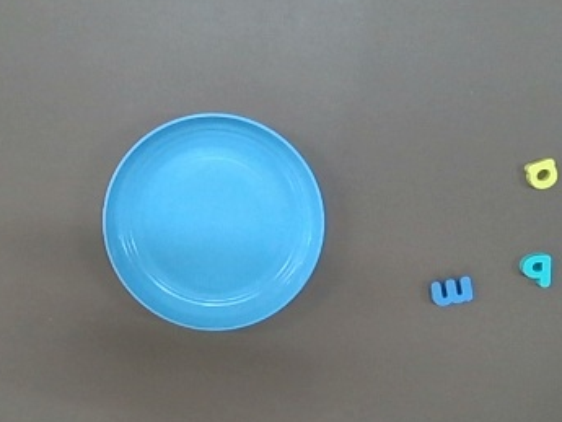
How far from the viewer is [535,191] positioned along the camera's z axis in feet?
1.99

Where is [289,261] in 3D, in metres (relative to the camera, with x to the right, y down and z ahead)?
(0.006, 0.047, 0.584)

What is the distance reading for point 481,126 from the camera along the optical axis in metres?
0.59

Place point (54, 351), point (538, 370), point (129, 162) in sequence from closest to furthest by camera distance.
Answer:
1. point (129, 162)
2. point (54, 351)
3. point (538, 370)

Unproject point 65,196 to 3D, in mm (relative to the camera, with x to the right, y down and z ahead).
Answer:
(-202, -14, 573)

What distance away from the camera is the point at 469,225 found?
60.6cm

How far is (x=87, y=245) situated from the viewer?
0.58 meters

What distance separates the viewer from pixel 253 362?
61.4cm

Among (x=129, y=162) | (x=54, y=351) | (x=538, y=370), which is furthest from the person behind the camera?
(x=538, y=370)

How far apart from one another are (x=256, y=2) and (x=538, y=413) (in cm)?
47.6

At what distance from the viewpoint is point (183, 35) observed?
1.830 feet

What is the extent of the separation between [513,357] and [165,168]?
1.245 feet

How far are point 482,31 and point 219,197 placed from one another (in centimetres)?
27.1

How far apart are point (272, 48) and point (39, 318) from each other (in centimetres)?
33.7

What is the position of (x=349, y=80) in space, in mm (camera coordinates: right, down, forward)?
(58, -115, 576)

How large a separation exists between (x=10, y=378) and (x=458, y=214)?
18.19 inches

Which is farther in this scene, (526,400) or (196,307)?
(526,400)

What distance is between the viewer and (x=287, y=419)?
626mm

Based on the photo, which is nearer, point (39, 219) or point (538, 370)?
point (39, 219)

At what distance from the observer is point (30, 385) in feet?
1.97

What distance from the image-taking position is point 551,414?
64.5cm

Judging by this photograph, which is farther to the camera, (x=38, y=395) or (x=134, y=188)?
(x=38, y=395)

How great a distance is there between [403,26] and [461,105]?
0.284 ft
